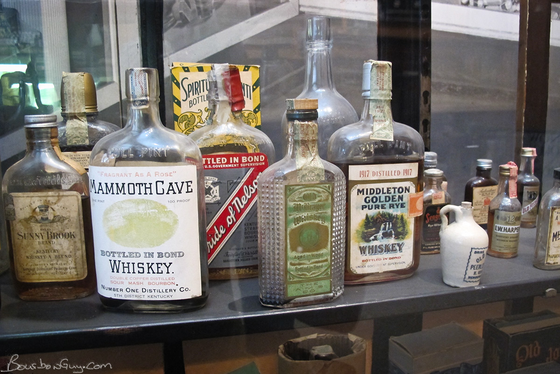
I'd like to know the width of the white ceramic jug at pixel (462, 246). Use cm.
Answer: 4.2 cm
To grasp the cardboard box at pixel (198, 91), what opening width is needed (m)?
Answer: 0.083 m
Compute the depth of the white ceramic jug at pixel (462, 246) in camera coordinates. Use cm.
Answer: 58.1 cm
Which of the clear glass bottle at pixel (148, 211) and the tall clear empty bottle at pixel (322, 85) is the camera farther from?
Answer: the tall clear empty bottle
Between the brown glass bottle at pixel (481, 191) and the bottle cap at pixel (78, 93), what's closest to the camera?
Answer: the bottle cap
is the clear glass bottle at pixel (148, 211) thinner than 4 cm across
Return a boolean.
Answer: false
